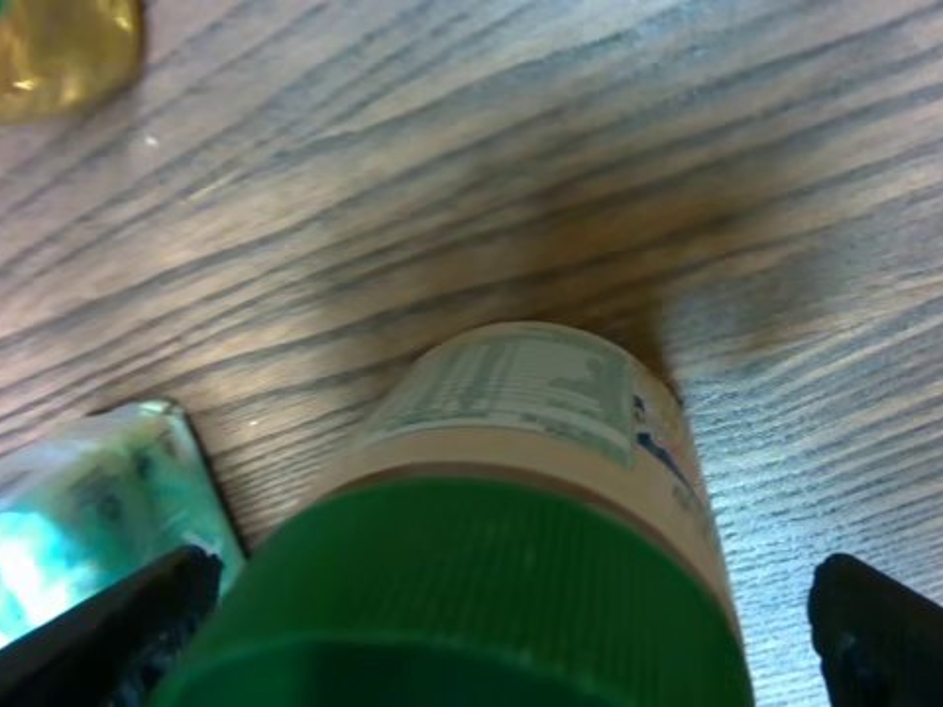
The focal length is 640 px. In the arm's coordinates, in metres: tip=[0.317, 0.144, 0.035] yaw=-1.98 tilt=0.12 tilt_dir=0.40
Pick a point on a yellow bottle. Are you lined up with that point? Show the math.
Yellow bottle: pixel (14, 59)
Going straight down, the gripper lands at: (549, 443)
Offset right in the picture ~ -0.081 m
Offset up in the picture ~ 0.074 m
Picture right, in the arm's axes = (cos(yaw), sin(yaw)) = (cos(-1.98), sin(-1.98)) = (-0.398, -0.917)
Picture up, in the arm's axes = (-sin(yaw), cos(yaw)) = (0.917, -0.398)
Move = offset right * picture right + offset up * picture up = -0.081 * (-0.398, -0.917) + 0.074 * (0.917, -0.398) = (0.100, 0.045) m
Goal = tip + move = (0.317, 0.144) + (0.100, 0.045) = (0.417, 0.189) m
Distance to move = sqrt(0.100**2 + 0.045**2) = 0.110 m
Lined up (within 0.02 m)? 0.110 >= 0.02, so no
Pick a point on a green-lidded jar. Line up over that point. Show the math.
Green-lidded jar: pixel (490, 570)
Going straight down, the gripper lands at: (549, 443)
Offset right in the picture ~ 0.000 m
Offset up in the picture ~ 0.030 m (as if seen from straight overhead; perspective puts the point's pixel below the landing spot)
Picture right, in the arm's axes = (cos(yaw), sin(yaw)) = (cos(-1.98), sin(-1.98)) = (-0.398, -0.917)
Picture up, in the arm's axes = (-sin(yaw), cos(yaw)) = (0.917, -0.398)
Move = offset right * picture right + offset up * picture up = 0.000 * (-0.398, -0.917) + 0.030 * (0.917, -0.398) = (0.028, -0.012) m
Goal = tip + move = (0.317, 0.144) + (0.028, -0.012) = (0.345, 0.132) m
Distance to move = sqrt(0.028**2 + (-0.012)**2) = 0.030 m
Already lined up (within 0.02 m)? 0.030 >= 0.02, so no
